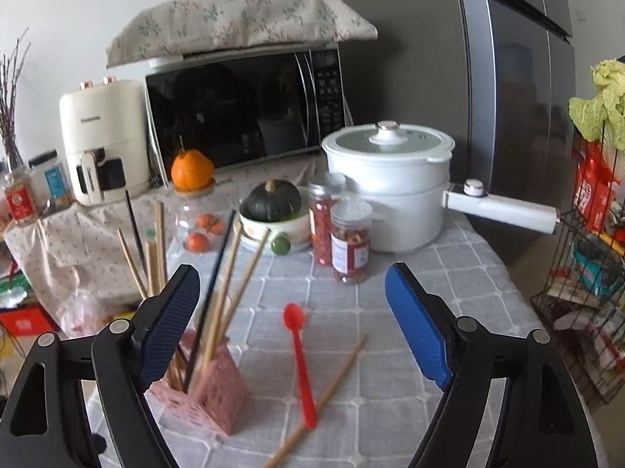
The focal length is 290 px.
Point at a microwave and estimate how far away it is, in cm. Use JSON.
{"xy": [241, 107], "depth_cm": 58.5}
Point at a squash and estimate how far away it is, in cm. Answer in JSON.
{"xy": [272, 201], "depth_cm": 49.0}
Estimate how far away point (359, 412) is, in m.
0.22
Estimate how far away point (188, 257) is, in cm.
51.3
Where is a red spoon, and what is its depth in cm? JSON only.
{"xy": [293, 312], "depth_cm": 36.2}
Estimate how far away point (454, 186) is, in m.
0.43
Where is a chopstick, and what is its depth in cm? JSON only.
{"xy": [300, 431], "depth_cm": 20.7}
